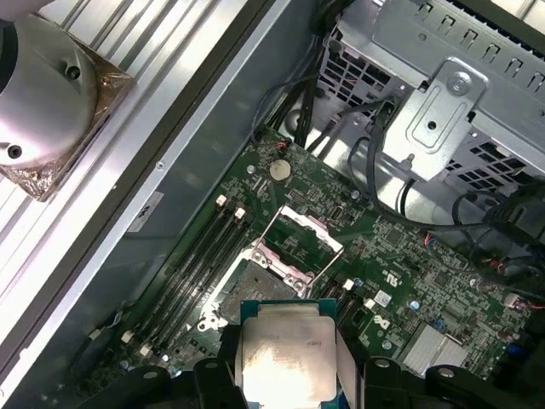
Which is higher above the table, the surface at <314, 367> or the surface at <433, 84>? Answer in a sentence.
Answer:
The surface at <314, 367> is higher.
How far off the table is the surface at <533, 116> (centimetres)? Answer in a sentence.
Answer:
Its height is 9.4 cm.
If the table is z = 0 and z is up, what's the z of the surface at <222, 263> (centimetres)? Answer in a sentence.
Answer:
It's 2.1 cm up.
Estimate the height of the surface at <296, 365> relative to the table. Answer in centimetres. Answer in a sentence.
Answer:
Its height is 17.5 cm.
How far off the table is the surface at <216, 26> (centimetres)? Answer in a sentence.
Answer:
Its height is 0.0 cm.
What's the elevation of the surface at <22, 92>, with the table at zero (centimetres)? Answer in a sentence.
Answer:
Its height is 8.5 cm.
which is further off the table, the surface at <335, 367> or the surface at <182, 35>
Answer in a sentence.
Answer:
The surface at <335, 367> is higher.
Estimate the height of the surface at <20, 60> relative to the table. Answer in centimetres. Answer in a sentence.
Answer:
Its height is 9.2 cm.
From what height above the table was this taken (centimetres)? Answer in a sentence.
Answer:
The camera is at 33.5 cm.
